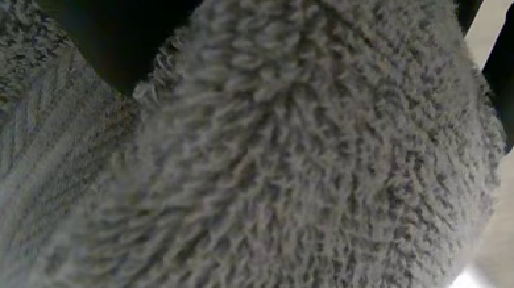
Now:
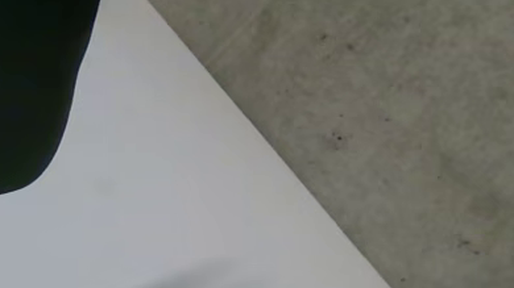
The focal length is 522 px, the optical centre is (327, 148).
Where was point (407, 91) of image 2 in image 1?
out of view
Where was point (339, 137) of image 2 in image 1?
out of view
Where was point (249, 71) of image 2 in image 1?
out of view
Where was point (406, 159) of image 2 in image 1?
out of view
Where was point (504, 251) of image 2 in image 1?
out of view
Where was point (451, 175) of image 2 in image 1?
out of view
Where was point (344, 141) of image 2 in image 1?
out of view
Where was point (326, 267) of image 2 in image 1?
out of view
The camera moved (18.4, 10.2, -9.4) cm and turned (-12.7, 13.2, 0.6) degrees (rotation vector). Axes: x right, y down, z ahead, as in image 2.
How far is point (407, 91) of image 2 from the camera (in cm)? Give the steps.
In image 1: out of view, so can't triangulate
Depth ~ 64.6 cm
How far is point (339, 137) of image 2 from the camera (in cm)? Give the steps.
In image 1: out of view, so can't triangulate
Depth ~ 67.5 cm
